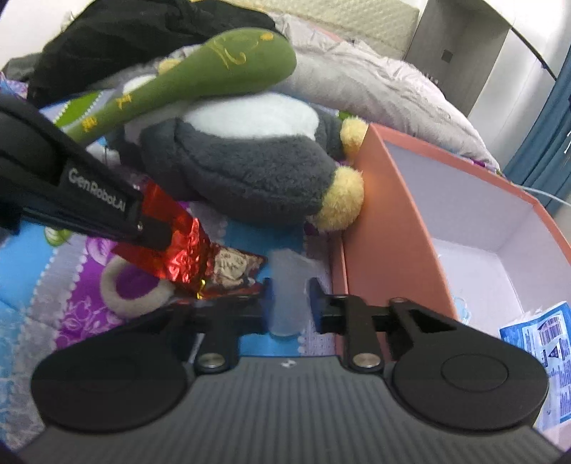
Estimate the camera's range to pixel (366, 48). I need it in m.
0.943 metres.
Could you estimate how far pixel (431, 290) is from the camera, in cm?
Somewhere near 10.5 centimetres.
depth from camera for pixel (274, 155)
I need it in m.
Approximately 0.192 metres.
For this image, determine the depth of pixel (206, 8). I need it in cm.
Maybe 55.2 centimetres.
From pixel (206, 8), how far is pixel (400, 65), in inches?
31.2 inches or so.
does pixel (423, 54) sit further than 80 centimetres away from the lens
Yes.
